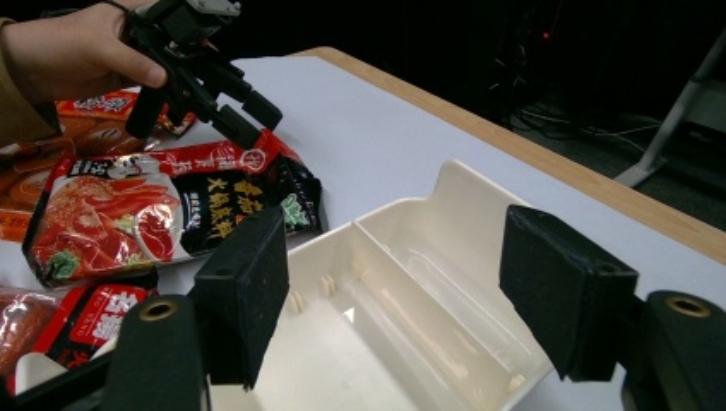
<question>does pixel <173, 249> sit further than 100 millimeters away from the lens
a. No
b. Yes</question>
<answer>b. Yes</answer>
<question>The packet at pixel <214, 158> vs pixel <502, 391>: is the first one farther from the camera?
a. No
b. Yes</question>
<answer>b. Yes</answer>
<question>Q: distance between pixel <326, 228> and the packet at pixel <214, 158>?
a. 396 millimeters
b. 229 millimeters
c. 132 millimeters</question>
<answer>c. 132 millimeters</answer>
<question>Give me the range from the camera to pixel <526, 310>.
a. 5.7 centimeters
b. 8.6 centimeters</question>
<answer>b. 8.6 centimeters</answer>
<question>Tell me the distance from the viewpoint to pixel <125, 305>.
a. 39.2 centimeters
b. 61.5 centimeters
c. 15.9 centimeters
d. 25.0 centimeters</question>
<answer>d. 25.0 centimeters</answer>
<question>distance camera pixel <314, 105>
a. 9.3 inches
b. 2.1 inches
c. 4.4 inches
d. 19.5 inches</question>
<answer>d. 19.5 inches</answer>
